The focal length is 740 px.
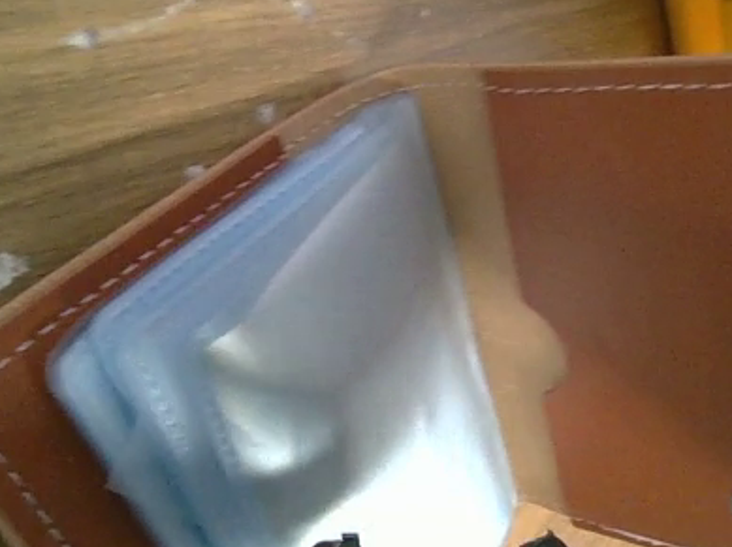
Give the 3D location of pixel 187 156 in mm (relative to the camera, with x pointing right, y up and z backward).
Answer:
(-23, 15, -100)

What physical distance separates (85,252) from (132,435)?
0.022 metres

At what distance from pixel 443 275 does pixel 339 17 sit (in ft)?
0.149

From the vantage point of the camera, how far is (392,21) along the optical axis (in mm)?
127

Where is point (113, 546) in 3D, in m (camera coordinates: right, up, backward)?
(-0.030, -0.033, -0.090)

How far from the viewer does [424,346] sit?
128 mm

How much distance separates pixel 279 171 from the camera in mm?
106

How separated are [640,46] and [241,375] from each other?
0.550 feet

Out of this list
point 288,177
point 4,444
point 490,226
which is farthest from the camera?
point 490,226

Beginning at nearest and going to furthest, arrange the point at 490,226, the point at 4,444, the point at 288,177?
the point at 4,444, the point at 288,177, the point at 490,226

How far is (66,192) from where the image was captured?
0.290ft

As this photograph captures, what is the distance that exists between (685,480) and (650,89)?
0.237 feet

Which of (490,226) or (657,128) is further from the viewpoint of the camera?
(490,226)

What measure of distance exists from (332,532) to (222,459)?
2.8 cm

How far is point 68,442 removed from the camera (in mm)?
85

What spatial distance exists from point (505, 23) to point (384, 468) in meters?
0.094

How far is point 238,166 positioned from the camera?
104 millimetres

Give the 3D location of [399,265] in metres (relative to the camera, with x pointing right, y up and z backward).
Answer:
(0.006, 0.001, -0.120)

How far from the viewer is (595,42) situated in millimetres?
188

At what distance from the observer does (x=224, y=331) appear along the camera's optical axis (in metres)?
0.095

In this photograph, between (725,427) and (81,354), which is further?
(725,427)

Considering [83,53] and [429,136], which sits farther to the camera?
[429,136]

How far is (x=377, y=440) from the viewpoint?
4.75 inches
